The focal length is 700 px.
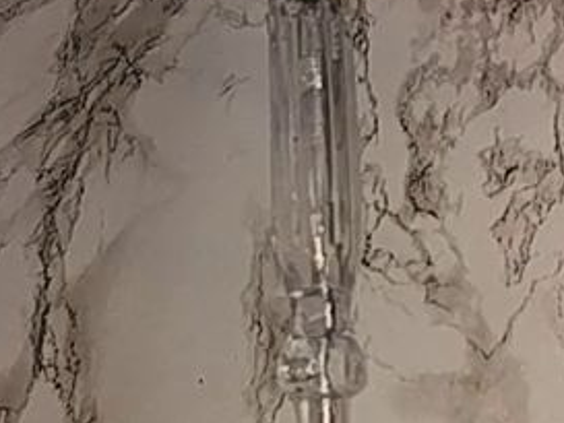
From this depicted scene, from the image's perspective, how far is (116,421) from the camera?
0.886ft

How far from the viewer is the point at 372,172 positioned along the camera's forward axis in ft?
1.001

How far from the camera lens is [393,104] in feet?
1.051

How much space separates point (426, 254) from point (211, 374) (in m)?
0.100

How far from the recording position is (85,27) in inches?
14.87

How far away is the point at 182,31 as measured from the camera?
364 mm

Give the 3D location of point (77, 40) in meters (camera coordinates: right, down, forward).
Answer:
(-0.116, -0.095, 0.374)

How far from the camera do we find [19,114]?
0.355 m

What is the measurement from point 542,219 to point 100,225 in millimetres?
196

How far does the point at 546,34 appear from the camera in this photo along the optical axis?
0.325 metres

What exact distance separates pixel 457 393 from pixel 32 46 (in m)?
0.294

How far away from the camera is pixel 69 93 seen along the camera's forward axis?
0.356 m

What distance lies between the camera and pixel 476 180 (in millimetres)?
295

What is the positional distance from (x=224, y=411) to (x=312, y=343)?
0.175 metres

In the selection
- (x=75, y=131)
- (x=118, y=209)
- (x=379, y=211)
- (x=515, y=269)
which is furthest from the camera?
(x=75, y=131)

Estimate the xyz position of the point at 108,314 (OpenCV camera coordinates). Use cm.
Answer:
(-7.5, 4.5, 29.3)

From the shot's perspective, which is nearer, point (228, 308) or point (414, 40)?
point (228, 308)

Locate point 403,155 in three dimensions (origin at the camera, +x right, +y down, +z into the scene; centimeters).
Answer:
(5.4, -2.5, 30.6)

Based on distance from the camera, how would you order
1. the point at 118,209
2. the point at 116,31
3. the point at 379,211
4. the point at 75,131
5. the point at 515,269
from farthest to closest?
the point at 116,31 → the point at 75,131 → the point at 118,209 → the point at 379,211 → the point at 515,269

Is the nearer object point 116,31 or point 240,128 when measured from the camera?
point 240,128

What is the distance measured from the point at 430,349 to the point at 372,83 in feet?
0.433

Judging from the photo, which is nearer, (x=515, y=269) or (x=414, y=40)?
(x=515, y=269)

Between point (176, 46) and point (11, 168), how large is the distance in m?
0.108
